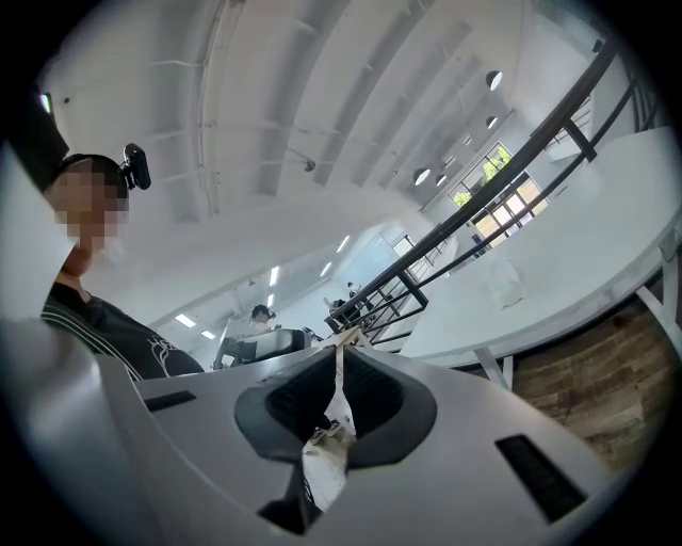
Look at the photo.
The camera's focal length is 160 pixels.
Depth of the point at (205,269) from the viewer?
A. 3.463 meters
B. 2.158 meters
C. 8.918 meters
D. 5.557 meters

B

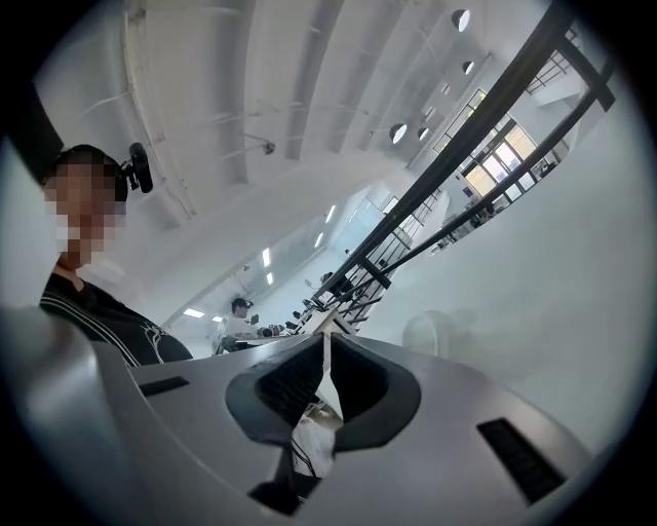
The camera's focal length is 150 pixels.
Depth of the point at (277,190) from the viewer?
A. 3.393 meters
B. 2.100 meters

A

